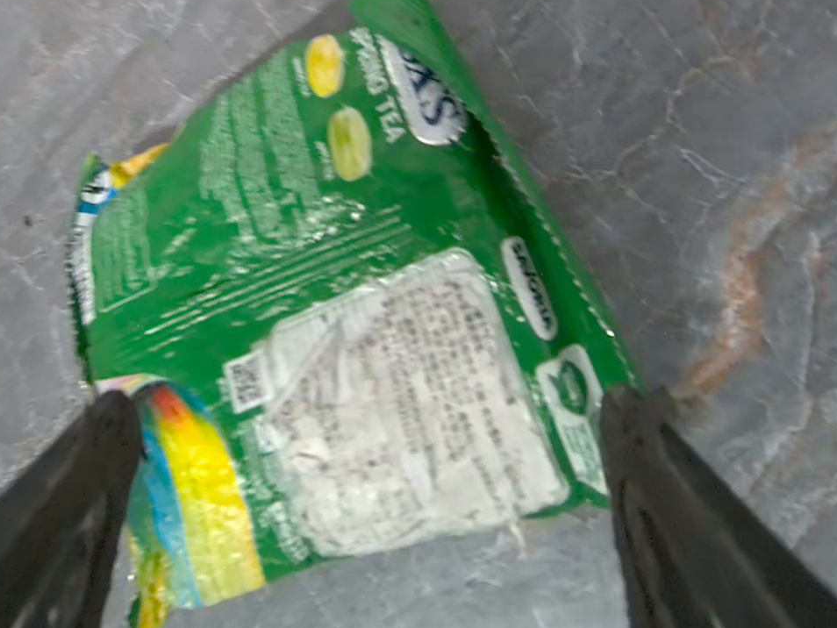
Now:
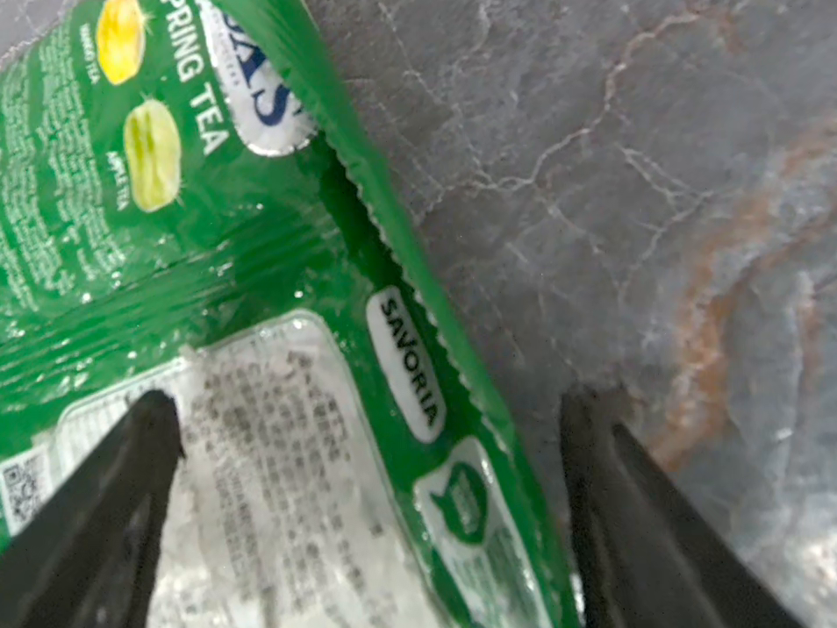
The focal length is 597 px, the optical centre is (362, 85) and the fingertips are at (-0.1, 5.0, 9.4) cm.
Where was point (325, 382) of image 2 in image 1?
[472, 298]
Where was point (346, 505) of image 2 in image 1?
[488, 383]
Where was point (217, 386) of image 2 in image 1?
[391, 304]
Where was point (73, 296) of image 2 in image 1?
[288, 242]
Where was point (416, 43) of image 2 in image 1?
[527, 76]
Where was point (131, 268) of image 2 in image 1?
[332, 221]
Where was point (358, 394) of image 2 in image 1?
[496, 306]
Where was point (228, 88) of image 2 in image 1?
[404, 99]
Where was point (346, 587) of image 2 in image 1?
[487, 442]
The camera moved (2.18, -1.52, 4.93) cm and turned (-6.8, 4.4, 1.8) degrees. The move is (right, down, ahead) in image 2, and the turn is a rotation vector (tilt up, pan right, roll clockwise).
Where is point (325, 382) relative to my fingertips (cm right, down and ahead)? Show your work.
Same point in image 1: (472, 298)
Lens distortion: small
With the camera's turn undone = (472, 298) rotated by (6.8, -4.4, -1.8) degrees = (427, 216)
Disparity in y = 216 - 382 = -166 px
Pixels from centre = 216 - 85 = 131 px
Depth = (focal length · move down - pixels from centre · move ahead) / disparity = (597 · (-1.52) - 131 · 4.93) / (-166) = (-907.44 - 645.83) / (-166) = -1553.27 / (-166) = 9.4 cm
Right of the camera ≈ -0.6 cm
Down from the camera ≈ 4.4 cm
From the fingertips = (right, down, depth) - fingertips = (-0.6, 4.4, 9.4) - (-0.1, 5.0, 9.4) = (-0.5, -0.6, 0.0) cm
Between the fingers? yes
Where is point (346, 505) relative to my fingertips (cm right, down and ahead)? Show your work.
Same point in image 1: (488, 383)
Lens distortion: small
With the camera's turn undone = (488, 383) rotated by (6.8, -4.4, -1.8) degrees = (443, 293)
Disparity in y = 293 - 505 = -212 px
Pixels from centre = 293 - 85 = 208 px
Depth = (focal length · move down - pixels from centre · move ahead) / disparity = (597 · (-1.52) - 208 · 4.93) / (-212) = (-907.44 - 1025.44) / (-212) = -1932.88 / (-212) = 9.1 cm
Right of the camera ≈ -0.3 cm
Down from the camera ≈ 6.0 cm
From the fingertips = (right, down, depth) - fingertips = (-0.3, 6.0, 9.1) - (-0.1, 5.0, 9.4) = (-0.2, 1.0, -0.3) cm
Between the fingers? yes
